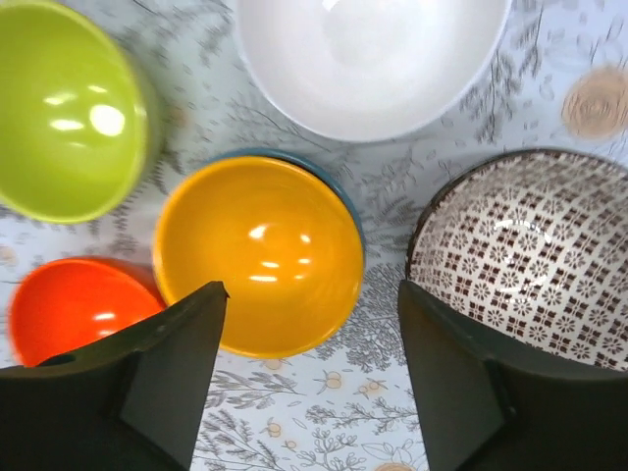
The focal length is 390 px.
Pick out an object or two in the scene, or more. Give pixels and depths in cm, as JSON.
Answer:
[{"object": "red-orange bowl", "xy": [74, 305], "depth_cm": 25.7}, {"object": "mosaic bowl", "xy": [525, 266], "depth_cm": 22.2}, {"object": "white bowl", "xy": [373, 54], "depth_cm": 22.2}, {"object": "yellow-orange bowl", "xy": [257, 253], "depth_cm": 23.4}, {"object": "lime bowl", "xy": [64, 122], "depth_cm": 22.7}]

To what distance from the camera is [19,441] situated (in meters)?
0.052

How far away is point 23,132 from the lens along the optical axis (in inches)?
8.82

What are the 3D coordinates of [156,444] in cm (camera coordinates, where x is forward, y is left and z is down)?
(8.7, 3.6, 4.7)

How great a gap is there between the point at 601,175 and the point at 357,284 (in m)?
0.119

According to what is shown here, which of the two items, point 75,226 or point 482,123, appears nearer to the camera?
point 482,123

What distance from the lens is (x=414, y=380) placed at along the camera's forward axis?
0.421ft

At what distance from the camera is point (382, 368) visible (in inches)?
11.07

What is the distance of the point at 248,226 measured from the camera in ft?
0.749

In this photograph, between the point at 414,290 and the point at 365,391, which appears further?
the point at 365,391

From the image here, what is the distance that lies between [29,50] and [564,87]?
297 millimetres

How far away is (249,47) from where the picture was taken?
0.172 meters

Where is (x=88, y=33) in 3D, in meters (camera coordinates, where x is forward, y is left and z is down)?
(0.189, 0.112, -0.102)

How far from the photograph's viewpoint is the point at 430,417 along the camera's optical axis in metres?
0.111

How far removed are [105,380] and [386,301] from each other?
0.714 ft

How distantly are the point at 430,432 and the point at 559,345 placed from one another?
0.132 meters

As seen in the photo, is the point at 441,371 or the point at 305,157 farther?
the point at 305,157

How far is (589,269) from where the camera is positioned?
0.204 meters
